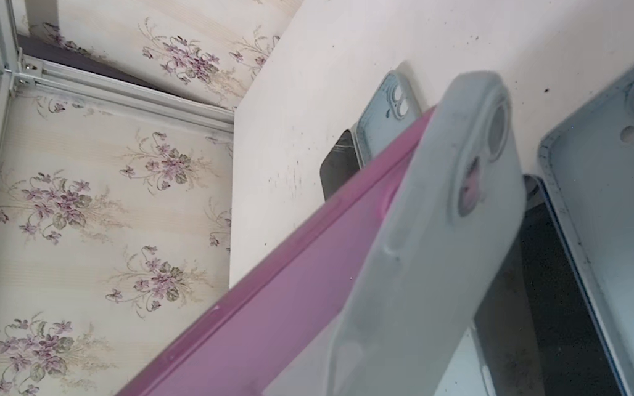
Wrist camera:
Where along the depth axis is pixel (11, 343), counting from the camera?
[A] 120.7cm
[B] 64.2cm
[B] 64.2cm
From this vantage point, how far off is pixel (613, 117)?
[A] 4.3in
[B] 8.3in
[B] 8.3in
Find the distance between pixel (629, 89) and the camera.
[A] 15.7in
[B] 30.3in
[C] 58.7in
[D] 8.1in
[D] 8.1in
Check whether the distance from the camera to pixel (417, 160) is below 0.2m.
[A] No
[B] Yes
[B] Yes
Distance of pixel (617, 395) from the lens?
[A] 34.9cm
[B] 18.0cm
[B] 18.0cm
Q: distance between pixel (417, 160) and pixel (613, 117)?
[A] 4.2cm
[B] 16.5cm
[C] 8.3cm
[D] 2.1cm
[B] 16.5cm
